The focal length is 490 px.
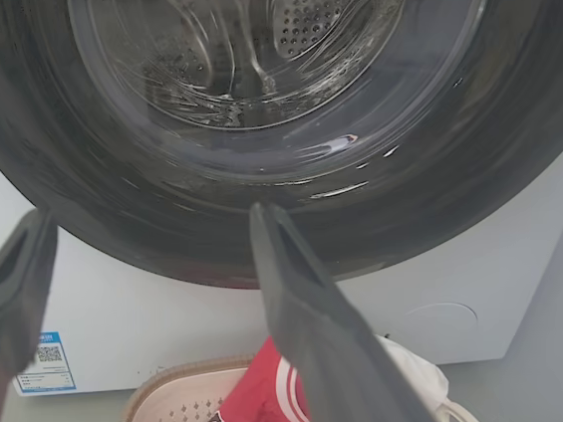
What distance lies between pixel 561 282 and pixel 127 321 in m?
0.662

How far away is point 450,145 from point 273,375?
0.260 meters

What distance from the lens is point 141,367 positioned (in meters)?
0.566

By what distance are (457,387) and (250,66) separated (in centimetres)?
48.3

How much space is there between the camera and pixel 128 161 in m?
0.388

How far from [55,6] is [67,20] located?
14mm

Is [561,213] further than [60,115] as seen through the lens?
Yes

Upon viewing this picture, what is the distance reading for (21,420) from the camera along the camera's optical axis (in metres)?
0.571

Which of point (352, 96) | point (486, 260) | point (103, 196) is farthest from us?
point (486, 260)

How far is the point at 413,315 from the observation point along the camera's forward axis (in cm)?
59.1

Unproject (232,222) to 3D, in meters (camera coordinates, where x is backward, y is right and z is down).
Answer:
(-0.423, -0.043, 0.010)

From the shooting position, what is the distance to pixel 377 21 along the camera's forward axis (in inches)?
16.88

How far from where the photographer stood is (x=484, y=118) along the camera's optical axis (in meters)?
0.408

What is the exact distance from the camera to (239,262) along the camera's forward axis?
1.429ft

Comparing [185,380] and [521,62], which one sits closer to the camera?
[521,62]

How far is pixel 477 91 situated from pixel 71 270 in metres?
0.389

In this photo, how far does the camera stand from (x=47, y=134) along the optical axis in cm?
34.7

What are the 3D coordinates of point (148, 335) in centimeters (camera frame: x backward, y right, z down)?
(-53.5, -14.7, 14.0)

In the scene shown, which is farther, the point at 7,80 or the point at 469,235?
the point at 469,235

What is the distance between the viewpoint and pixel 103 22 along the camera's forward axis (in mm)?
355

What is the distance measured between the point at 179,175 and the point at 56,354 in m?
0.283

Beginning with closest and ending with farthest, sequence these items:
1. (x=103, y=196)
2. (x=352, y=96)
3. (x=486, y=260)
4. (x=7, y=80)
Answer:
(x=7, y=80), (x=103, y=196), (x=352, y=96), (x=486, y=260)

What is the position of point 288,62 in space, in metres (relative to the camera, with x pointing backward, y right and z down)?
(-0.439, 0.005, -0.133)
